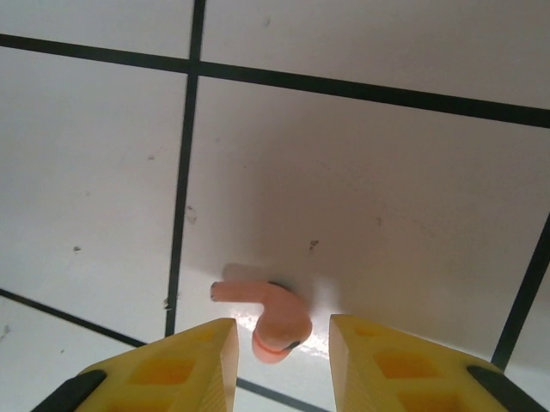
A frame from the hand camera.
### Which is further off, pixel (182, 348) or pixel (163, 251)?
pixel (163, 251)

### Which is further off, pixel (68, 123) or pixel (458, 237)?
pixel (68, 123)

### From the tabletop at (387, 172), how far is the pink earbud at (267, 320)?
52 mm

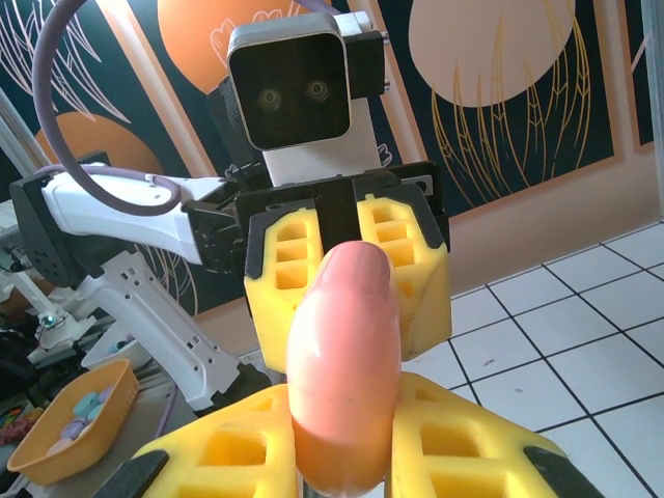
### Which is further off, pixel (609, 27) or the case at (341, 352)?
pixel (609, 27)

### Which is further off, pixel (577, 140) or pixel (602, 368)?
pixel (577, 140)

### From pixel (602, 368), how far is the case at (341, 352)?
532 mm

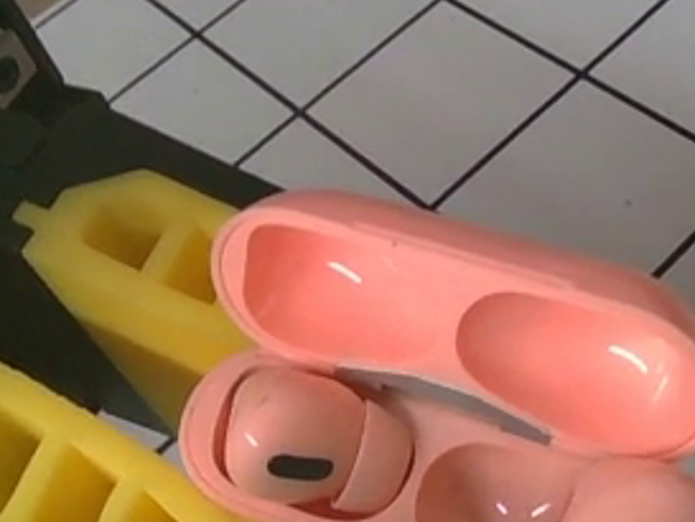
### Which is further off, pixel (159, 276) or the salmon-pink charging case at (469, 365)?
pixel (159, 276)

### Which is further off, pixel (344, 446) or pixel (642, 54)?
pixel (642, 54)

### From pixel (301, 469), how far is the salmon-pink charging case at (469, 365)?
22 mm

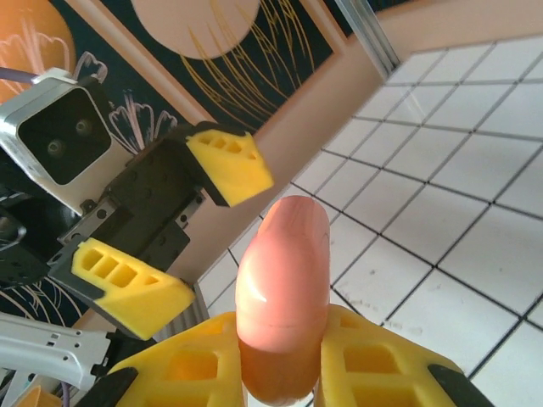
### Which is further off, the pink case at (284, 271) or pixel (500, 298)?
pixel (500, 298)

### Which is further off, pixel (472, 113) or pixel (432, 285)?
pixel (472, 113)

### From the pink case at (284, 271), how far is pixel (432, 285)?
356 mm

